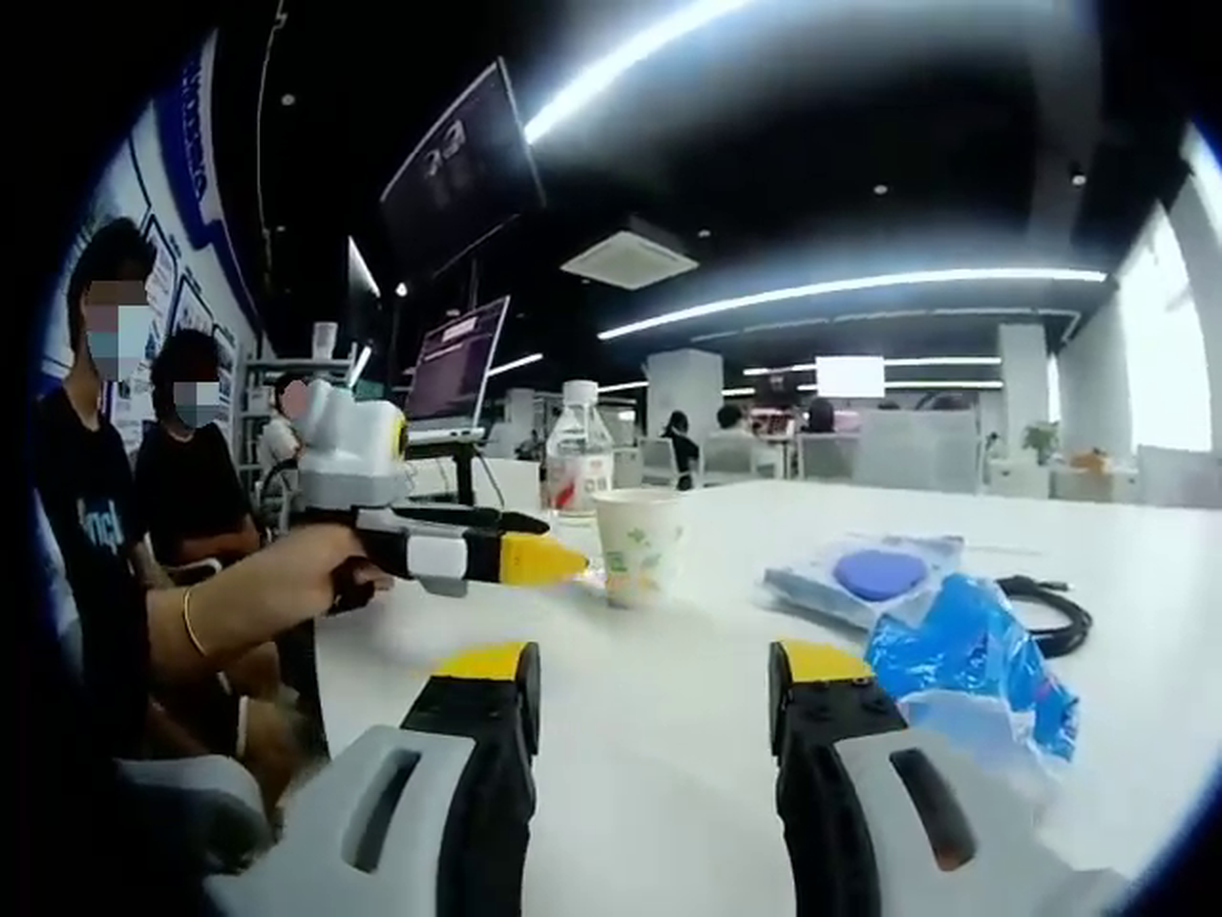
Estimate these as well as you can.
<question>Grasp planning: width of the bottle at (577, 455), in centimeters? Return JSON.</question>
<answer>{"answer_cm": 5.8}</answer>
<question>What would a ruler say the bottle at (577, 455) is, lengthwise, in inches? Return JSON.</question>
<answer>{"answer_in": 4.4}</answer>
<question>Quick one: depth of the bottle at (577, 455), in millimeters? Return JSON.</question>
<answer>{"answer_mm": 334}</answer>
